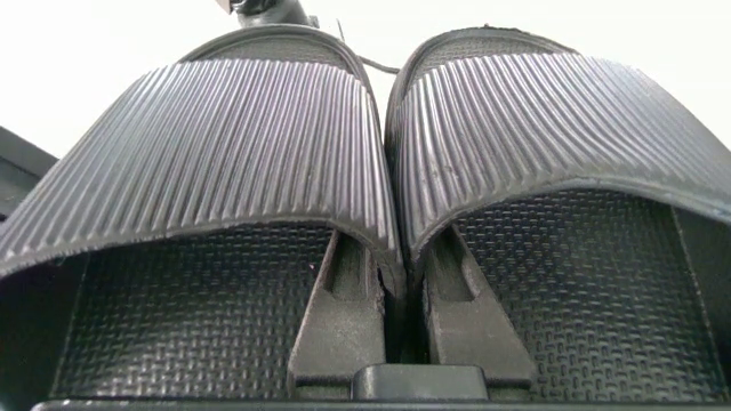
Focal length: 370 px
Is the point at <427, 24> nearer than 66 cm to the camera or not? nope
